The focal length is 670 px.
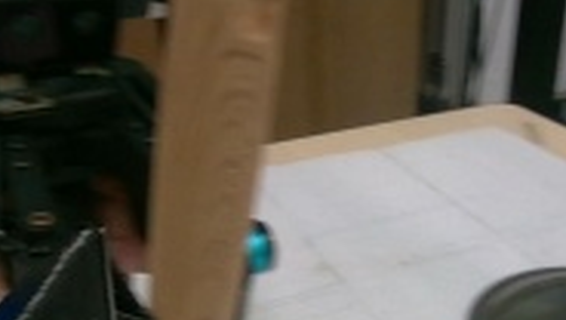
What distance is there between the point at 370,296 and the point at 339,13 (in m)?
1.66

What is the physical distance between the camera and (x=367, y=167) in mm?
605

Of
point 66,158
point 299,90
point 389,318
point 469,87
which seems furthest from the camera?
point 299,90

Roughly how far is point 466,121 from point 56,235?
638mm

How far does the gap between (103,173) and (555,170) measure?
0.46 meters

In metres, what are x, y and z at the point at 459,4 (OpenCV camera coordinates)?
(0.555, -0.482, 2.168)

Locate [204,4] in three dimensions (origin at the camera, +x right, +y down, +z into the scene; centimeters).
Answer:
(-1.3, -2.5, 11.3)

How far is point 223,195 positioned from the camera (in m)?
0.13

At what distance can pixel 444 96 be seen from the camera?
2308 millimetres

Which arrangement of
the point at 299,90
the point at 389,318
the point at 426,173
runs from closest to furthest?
the point at 389,318, the point at 426,173, the point at 299,90

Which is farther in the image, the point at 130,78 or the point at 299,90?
the point at 299,90

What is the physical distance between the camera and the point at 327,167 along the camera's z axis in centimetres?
60.9

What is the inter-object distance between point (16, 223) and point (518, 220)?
0.41 meters

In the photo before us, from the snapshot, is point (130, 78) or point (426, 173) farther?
point (426, 173)

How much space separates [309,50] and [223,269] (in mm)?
1886

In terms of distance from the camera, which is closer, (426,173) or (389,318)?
(389,318)

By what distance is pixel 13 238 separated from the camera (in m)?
0.17

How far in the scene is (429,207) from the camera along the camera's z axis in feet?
1.73

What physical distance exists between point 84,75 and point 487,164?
44.5cm

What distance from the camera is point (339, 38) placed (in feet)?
6.63

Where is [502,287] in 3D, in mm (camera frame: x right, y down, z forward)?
(138, 80, 412)

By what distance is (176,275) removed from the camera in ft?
0.45

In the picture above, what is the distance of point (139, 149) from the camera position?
0.22m
